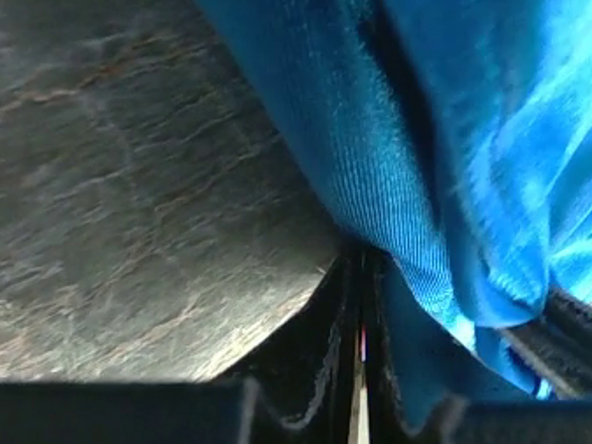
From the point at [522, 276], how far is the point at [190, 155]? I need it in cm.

Just about 6.8 cm.

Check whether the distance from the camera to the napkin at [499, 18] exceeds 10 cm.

no

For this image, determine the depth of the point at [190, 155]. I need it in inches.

It's roughly 3.7 in from the lens.

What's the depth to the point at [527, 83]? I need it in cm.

It's about 9.0 cm away.

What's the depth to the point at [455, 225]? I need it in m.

It's roughly 0.112 m from the lens.

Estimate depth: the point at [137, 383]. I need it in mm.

It's roughly 36 mm from the lens.

